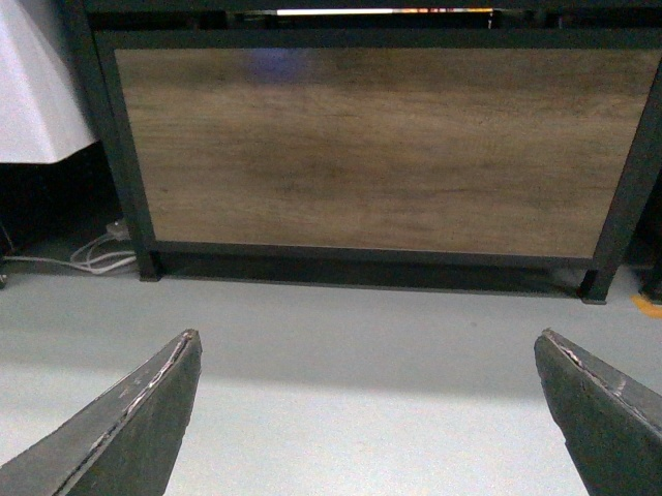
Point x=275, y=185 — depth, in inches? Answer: 34.7 in
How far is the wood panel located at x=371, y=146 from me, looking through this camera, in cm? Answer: 81.7 cm
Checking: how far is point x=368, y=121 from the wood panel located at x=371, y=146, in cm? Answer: 5.0 cm
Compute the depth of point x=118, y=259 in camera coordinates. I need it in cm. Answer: 112.9 cm
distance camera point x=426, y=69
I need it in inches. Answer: 29.1 in
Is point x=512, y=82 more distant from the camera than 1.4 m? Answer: no
